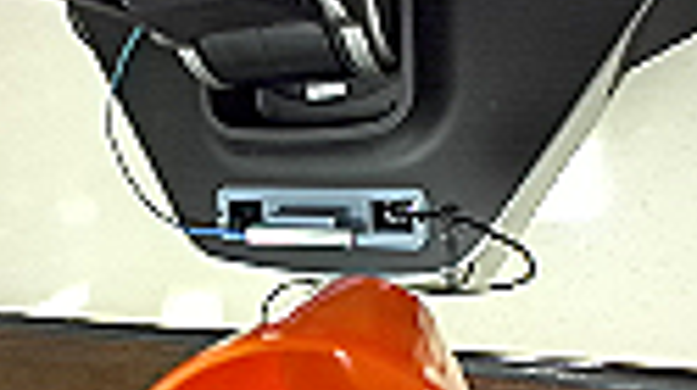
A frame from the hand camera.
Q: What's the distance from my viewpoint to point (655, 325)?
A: Approximately 67.5 cm.
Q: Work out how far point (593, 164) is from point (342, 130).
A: That's roughly 42.0 cm.
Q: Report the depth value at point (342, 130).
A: I'd estimate 42.8 cm.
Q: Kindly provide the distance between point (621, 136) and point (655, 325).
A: That's roughly 27.3 cm.
